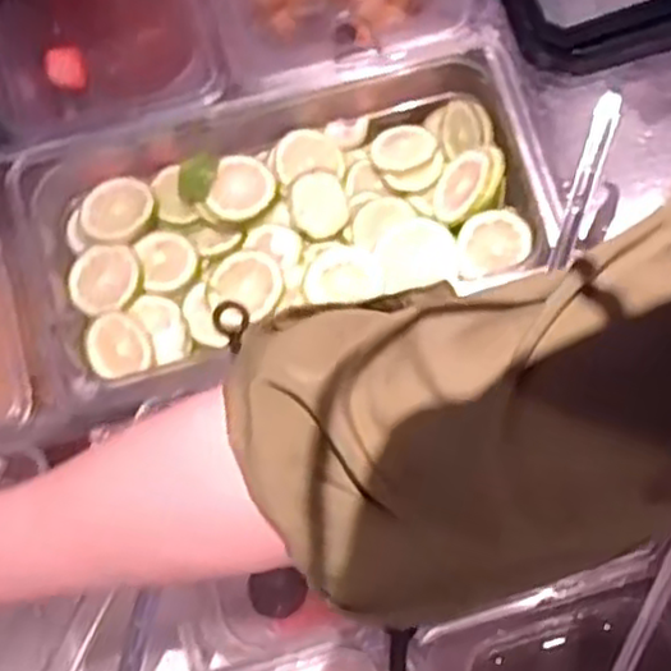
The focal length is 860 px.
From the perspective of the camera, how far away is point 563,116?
57.1cm

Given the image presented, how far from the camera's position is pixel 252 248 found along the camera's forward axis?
1.884 ft

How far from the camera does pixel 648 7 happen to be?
0.54m

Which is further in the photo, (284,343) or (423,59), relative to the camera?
(423,59)

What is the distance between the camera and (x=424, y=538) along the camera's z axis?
10.34 inches

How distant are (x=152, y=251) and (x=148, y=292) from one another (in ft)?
0.09

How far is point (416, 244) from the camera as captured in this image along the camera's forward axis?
1.799ft

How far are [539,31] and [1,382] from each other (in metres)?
0.39

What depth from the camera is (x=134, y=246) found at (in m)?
0.58

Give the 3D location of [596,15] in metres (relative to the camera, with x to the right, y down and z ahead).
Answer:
(0.160, -0.191, 0.537)

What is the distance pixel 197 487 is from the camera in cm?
31.8

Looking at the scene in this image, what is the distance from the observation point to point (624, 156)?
533 millimetres

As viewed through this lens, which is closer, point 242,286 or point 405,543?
point 405,543

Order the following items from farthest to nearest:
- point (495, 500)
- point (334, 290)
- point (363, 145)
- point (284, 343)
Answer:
point (363, 145)
point (334, 290)
point (284, 343)
point (495, 500)

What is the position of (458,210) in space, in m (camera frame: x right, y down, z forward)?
(0.078, -0.076, 0.543)

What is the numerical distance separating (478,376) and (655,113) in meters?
0.38

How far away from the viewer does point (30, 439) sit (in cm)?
52.3

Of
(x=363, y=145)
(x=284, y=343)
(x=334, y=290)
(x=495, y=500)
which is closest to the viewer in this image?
(x=495, y=500)

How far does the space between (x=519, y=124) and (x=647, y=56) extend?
3.73 inches

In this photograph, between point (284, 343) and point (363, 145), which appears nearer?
point (284, 343)

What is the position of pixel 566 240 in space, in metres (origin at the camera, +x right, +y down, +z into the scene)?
(0.138, -0.056, 0.508)

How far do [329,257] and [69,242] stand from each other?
166mm

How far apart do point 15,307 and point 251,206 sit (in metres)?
0.15
